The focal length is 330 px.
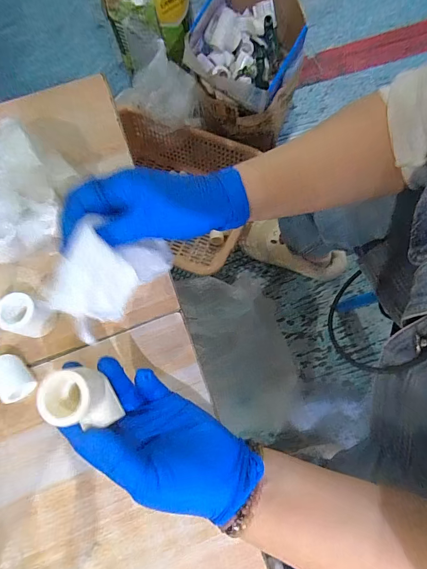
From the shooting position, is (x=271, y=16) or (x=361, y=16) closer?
(x=271, y=16)

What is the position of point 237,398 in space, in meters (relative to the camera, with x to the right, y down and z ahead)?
(0.058, 0.250, 0.704)

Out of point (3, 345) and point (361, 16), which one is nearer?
point (3, 345)

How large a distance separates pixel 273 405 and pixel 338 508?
50.3cm

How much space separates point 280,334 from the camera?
2.554ft

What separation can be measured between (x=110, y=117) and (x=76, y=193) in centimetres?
23.0

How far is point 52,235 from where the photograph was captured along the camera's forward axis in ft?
1.143

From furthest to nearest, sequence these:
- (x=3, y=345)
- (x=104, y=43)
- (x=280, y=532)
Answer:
(x=104, y=43)
(x=3, y=345)
(x=280, y=532)

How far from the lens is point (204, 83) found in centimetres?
81.6

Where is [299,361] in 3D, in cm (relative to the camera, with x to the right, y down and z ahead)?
(20.6, 18.4, 75.1)

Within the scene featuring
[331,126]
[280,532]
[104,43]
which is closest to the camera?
[280,532]

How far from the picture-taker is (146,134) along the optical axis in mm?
912

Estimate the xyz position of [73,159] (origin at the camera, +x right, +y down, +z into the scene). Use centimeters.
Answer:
(-16.5, -15.0, 41.7)

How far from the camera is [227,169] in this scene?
0.278 metres

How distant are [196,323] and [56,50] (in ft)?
3.852

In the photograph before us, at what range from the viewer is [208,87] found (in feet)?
2.695

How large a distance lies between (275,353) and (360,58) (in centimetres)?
92.5

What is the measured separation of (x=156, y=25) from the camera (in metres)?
0.901

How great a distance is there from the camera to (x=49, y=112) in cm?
45.7

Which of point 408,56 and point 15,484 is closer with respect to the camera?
point 15,484

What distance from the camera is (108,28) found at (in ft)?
4.122

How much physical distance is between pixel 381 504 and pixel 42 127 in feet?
1.783

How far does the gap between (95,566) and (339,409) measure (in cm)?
58.7
